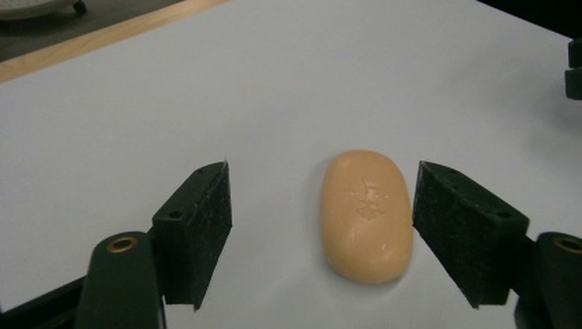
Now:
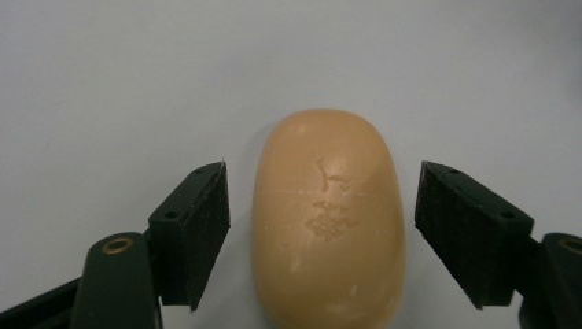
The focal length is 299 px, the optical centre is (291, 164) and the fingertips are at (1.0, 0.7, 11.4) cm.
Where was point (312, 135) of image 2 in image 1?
[357, 162]
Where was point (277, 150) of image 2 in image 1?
[335, 171]
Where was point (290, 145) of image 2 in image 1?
[343, 168]
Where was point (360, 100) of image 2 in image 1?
[385, 145]
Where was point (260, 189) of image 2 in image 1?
[326, 193]
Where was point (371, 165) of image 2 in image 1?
[392, 182]
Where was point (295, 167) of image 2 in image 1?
[346, 181]
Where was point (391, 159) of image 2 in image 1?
[404, 180]
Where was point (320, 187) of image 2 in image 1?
[363, 191]
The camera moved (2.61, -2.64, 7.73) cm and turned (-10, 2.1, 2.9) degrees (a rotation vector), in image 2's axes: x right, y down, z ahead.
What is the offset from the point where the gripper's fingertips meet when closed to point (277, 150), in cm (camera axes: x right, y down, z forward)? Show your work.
Same point in image 1: (335, 171)
Lens distortion: small
Without the rotation = (335, 171) rotated by (10, -2.1, -2.9) degrees = (323, 117)
Parallax in x = 323 − 277 = 46 px
Pixels from centre = 323 − 291 = 32 px
Depth = (focal length × move right − pixels from centre × move ahead) ÷ parallax = (299 × 2.61 − 32 × 7.73) ÷ 46 = (780.39 − 247.36) ÷ 46 = 533.03 ÷ 46 = 11.6 cm
Right of the camera = (x − centre x) × depth ÷ focal length = (277 − 291) × 11.6 ÷ 299 = -0.5 cm
Down from the camera = (y − centre y) × depth ÷ focal length = (150 − 164) × 11.6 ÷ 299 = -0.5 cm
Offset = (right, down, depth) − fingertips = (-0.5, -0.5, 11.6) − (1.0, 0.7, 11.4) = (-1.5, -1.2, 0.2) cm
Between the fingers? maybe
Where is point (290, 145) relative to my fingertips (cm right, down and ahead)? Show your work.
Same point in image 1: (343, 168)
Lens distortion: small
Without the rotation = (343, 168) rotated by (10, -2.1, -2.9) degrees = (331, 113)
Parallax in x = 331 − 290 = 41 px
Pixels from centre = 331 − 291 = 40 px
Depth = (focal length × move right − pixels from centre × move ahead) ÷ parallax = (299 × 2.61 − 40 × 7.73) ÷ 41 = (780.39 − 309.2) ÷ 41 = 471.19 ÷ 41 = 11.5 cm
Right of the camera = (x − centre x) × depth ÷ focal length = (290 − 291) × 11.5 ÷ 299 = 0.0 cm
Down from the camera = (y − centre y) × depth ÷ focal length = (145 − 164) × 11.5 ÷ 299 = -0.7 cm
Offset = (right, down, depth) − fingertips = (0.0, -0.7, 11.5) − (1.0, 0.7, 11.4) = (-1.0, -1.4, 0.1) cm
Between the fingers? maybe
